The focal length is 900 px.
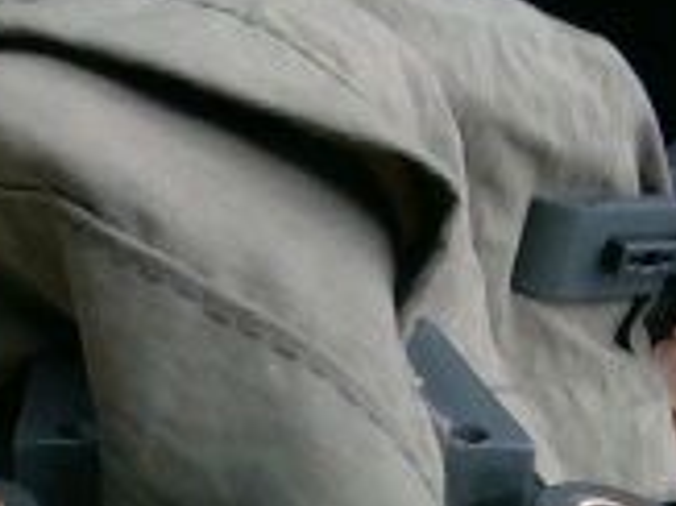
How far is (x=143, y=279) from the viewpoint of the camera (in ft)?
0.236

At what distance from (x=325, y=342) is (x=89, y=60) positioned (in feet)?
0.121

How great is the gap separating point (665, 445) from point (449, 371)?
170 mm

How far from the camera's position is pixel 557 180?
0.225 meters

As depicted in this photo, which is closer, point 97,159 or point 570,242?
point 97,159

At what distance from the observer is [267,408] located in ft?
0.227

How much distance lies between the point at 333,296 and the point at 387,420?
1.2cm

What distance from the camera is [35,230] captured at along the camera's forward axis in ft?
0.255

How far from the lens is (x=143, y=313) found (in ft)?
0.234

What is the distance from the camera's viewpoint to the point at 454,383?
0.090 meters

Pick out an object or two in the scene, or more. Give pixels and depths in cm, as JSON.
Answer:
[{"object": "cloth", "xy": [250, 433], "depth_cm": 6.9}]

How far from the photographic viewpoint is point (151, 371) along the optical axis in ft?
0.230

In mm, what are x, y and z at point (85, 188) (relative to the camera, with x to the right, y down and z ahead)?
(-21, -5, 74)

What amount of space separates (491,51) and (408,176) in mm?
127

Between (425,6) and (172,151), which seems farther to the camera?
(425,6)

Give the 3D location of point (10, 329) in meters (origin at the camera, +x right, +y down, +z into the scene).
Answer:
(-0.032, 0.007, 0.084)

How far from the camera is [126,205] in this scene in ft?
0.241

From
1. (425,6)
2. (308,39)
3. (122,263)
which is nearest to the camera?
(122,263)
